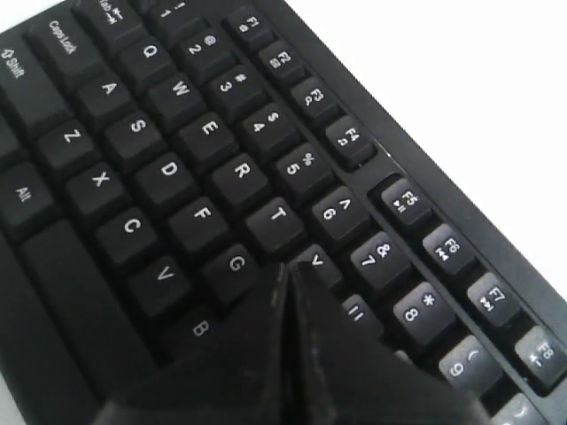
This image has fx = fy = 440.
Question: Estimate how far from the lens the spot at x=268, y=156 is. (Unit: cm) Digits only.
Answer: 14.3

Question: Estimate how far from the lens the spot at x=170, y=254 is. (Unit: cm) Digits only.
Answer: 13.3

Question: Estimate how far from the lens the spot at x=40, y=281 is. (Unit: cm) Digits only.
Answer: 12.9

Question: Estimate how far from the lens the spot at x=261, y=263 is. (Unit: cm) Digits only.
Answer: 13.3

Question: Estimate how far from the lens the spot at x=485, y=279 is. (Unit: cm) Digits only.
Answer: 13.1

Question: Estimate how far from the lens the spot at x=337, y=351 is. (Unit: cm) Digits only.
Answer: 7.1

